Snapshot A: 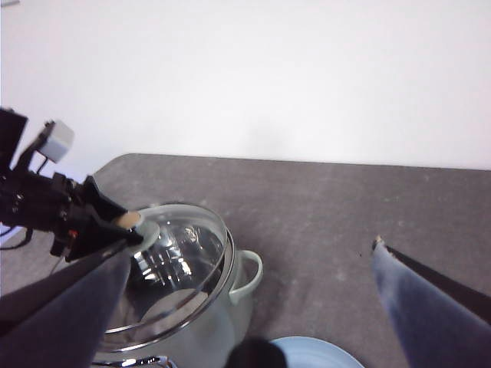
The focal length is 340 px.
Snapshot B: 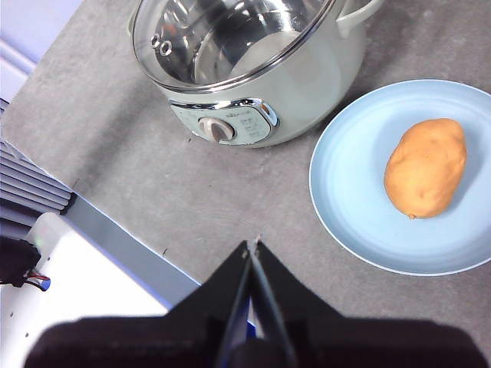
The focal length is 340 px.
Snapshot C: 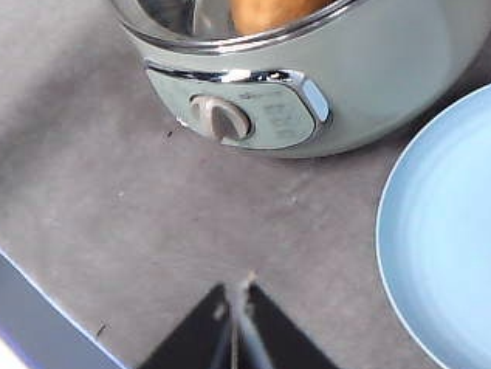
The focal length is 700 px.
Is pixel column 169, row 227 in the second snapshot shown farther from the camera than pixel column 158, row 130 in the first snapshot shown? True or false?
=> false
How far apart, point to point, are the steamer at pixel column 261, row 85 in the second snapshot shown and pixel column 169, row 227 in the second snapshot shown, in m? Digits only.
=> 0.230
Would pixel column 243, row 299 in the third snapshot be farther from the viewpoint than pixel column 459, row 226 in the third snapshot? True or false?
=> false
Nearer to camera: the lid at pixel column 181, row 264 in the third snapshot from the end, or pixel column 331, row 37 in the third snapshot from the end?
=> lid at pixel column 181, row 264 in the third snapshot from the end
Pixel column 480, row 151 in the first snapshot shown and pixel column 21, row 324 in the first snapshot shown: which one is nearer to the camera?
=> pixel column 21, row 324 in the first snapshot shown
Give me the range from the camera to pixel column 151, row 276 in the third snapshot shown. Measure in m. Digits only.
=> 0.489
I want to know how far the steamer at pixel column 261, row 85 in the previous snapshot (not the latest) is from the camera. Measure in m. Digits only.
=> 0.318
